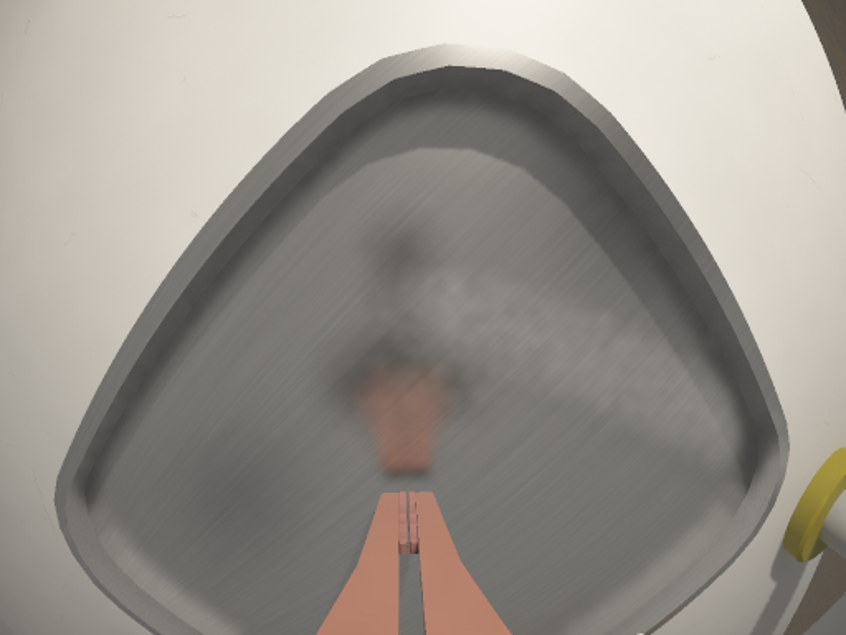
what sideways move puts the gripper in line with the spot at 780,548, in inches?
right by 10.5 inches
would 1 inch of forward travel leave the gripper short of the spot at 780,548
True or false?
false
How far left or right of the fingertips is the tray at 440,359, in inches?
right by 0.4 inches
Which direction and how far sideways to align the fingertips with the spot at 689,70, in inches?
right by 4.6 inches
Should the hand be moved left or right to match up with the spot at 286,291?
left
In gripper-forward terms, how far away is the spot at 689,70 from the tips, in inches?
0.2 inches
